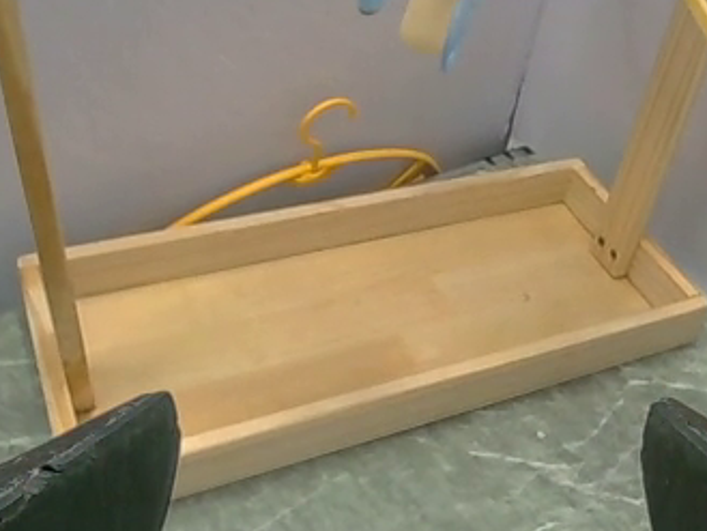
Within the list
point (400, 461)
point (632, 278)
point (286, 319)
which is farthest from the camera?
point (632, 278)

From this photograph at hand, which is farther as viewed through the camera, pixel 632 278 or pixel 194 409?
pixel 632 278

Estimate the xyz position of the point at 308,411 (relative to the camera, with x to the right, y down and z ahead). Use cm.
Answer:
(-3.3, 11.0, 63.4)

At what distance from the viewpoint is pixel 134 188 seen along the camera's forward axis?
78.9 centimetres

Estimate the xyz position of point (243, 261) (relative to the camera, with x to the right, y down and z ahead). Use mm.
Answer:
(-100, -3, 803)

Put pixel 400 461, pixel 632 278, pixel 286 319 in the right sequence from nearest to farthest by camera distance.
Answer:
pixel 400 461 → pixel 286 319 → pixel 632 278

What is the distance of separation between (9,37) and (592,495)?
0.518m

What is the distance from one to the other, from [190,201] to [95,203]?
3.57 inches

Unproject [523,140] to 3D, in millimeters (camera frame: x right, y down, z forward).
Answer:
(209, -152, 1031)

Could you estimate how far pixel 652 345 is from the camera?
2.509ft

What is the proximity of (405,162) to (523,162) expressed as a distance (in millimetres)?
155

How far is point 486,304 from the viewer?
0.803 metres

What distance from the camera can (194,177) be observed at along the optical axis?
0.816 meters

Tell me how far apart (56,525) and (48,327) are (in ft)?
1.945

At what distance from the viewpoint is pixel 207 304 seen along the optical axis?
0.769 m

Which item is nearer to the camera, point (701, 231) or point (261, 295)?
point (261, 295)

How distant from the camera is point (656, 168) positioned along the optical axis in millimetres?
764

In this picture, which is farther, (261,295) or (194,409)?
(261,295)

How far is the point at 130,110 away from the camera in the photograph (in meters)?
0.735

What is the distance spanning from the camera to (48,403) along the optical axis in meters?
0.620

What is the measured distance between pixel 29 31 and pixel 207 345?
27.7 cm

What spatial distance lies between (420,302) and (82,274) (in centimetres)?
29.9

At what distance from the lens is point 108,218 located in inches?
31.25
